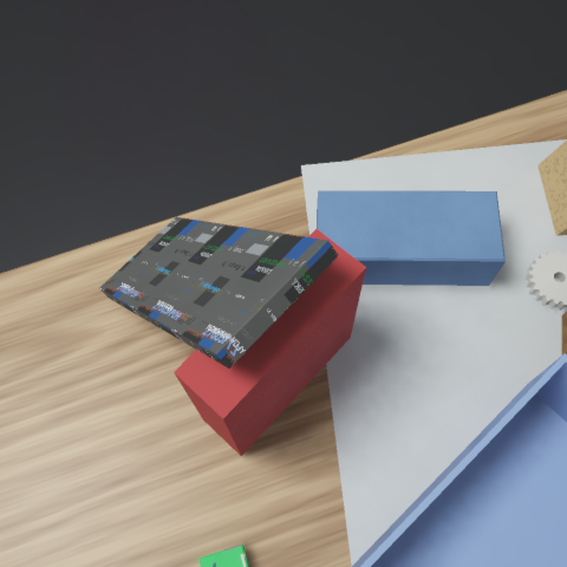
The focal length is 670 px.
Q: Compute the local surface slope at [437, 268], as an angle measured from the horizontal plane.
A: 90°
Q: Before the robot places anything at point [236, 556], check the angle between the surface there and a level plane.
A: 1°
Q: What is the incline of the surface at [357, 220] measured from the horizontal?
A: 0°
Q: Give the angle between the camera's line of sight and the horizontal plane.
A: 67°
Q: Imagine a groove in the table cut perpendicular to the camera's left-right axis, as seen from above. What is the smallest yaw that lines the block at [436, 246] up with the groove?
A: 86°
